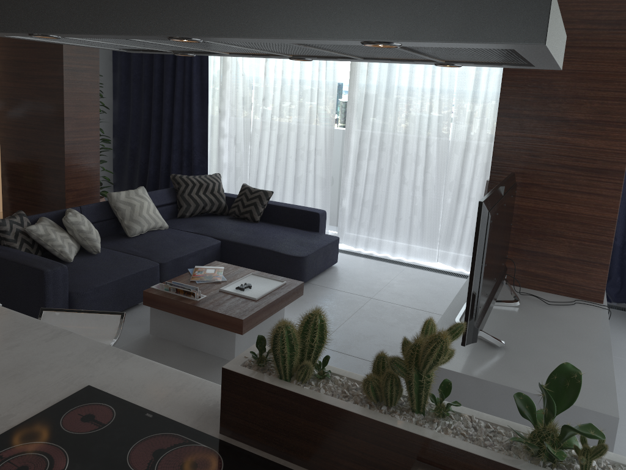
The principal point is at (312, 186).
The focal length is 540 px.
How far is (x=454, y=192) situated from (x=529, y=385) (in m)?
3.25

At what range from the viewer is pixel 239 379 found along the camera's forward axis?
1475mm

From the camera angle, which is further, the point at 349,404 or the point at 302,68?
the point at 302,68

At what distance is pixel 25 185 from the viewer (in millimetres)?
5929

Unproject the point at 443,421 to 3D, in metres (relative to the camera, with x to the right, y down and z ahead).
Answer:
(0.32, 0.57, 1.31)

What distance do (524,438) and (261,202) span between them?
4675 mm

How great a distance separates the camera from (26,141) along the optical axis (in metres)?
5.83

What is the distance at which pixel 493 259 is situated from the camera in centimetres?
282

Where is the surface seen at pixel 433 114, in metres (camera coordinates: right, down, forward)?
(1.23, -0.74, 5.48)

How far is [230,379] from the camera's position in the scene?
149 cm

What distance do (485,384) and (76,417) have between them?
1715mm

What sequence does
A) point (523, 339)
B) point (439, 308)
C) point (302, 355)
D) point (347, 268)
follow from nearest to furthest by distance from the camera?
1. point (302, 355)
2. point (523, 339)
3. point (439, 308)
4. point (347, 268)

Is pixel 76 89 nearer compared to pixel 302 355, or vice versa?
pixel 302 355

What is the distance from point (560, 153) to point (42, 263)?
11.3ft

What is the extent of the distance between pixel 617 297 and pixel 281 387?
452 centimetres

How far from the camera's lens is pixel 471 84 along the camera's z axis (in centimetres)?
532

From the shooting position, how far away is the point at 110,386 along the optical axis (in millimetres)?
1730

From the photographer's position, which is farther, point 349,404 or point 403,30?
point 349,404

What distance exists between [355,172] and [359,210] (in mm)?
426

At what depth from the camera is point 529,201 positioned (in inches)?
141

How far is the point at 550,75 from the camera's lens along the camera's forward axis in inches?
135

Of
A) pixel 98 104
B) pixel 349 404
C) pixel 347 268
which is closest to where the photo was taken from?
pixel 349 404

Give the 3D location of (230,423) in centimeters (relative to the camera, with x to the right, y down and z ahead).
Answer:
(-23, 66, 151)
